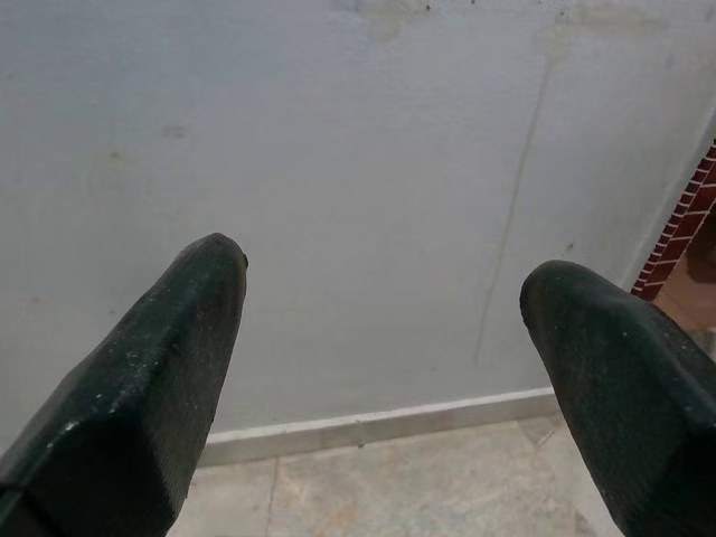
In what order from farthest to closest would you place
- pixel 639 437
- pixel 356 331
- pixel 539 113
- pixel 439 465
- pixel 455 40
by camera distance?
pixel 439 465, pixel 356 331, pixel 539 113, pixel 455 40, pixel 639 437

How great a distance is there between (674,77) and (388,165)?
1.383 feet

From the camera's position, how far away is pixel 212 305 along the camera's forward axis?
7.6 cm

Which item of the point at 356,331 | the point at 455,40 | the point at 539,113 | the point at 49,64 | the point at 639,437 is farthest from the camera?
the point at 356,331

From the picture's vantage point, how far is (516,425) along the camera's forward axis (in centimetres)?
103.5

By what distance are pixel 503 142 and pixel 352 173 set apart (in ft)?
0.725

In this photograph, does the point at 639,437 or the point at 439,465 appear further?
the point at 439,465

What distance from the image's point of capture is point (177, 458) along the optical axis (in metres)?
0.068

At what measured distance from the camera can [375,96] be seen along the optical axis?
22.15 inches

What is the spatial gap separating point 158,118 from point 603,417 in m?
0.565

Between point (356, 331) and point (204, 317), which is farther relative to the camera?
point (356, 331)

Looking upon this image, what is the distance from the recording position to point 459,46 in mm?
548

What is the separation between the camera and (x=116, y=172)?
55.3cm

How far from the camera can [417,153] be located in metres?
0.622

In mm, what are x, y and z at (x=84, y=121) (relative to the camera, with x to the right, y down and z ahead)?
(-314, -167, 511)

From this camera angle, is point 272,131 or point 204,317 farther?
point 272,131

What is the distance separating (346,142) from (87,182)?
1.066ft

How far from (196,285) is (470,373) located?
36.09 inches

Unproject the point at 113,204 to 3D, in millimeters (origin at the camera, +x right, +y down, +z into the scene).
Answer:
(-315, -81, 575)

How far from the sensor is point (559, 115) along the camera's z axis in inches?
24.96

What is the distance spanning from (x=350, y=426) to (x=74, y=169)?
0.683 m

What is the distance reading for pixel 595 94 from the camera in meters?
0.625

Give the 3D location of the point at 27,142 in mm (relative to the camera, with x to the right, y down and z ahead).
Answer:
(-379, -143, 511)
